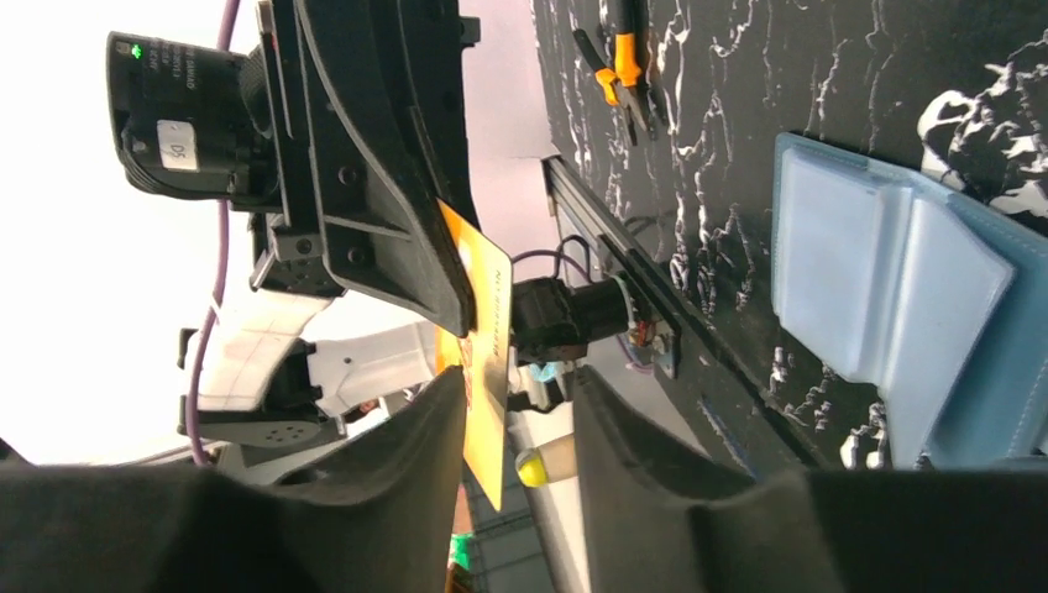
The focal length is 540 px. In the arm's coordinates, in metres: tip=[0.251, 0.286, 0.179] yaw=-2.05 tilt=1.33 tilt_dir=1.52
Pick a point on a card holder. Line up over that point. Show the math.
Card holder: pixel (884, 298)
Spot straight below the gripper: (1004, 236)
Error right in the picture ≈ 0.003 m
Error up in the picture ≈ -0.055 m
Picture right, in the arm's axes = (cos(yaw), sin(yaw)) = (cos(-2.05), sin(-2.05)) = (-0.461, -0.887)
Picture up, in the arm's axes = (-sin(yaw), cos(yaw)) = (0.887, -0.461)
Move = error right × picture right + error up × picture up = 0.003 × (-0.461, -0.887) + (-0.055) × (0.887, -0.461) = (-0.050, 0.023) m
Goal = tip + move = (0.251, 0.286) + (-0.050, 0.023) = (0.201, 0.309) m
Length of the move = √((-0.050)² + 0.023²) = 0.055 m
Lined up before the move (within 0.02 m)? 0.055 ≥ 0.02, so no
